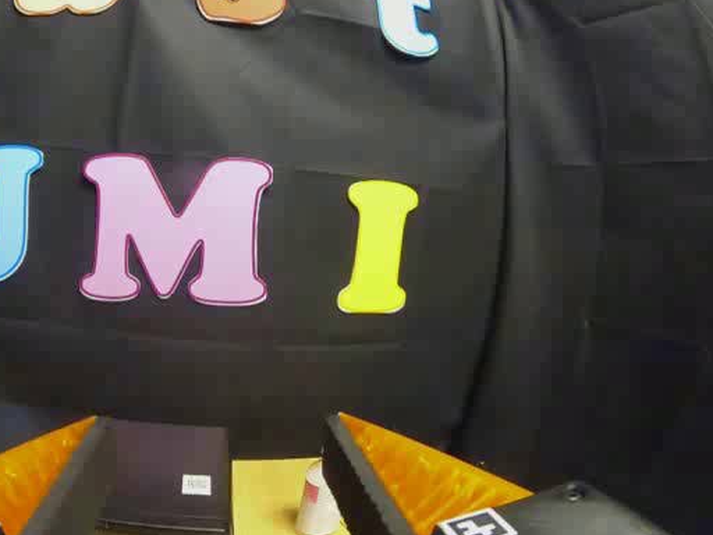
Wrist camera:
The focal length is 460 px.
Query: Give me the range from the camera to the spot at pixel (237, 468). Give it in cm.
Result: 72.7 cm from the camera.
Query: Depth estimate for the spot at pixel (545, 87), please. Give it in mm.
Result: 1030 mm.
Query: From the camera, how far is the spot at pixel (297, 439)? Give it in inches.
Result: 36.3 in, roughly.
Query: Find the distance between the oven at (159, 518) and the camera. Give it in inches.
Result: About 12.7 in from the camera.
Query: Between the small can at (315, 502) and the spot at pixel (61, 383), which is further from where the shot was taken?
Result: Farther: the spot at pixel (61, 383)
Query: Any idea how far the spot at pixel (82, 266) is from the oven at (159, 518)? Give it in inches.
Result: It comes to 23.0 in.
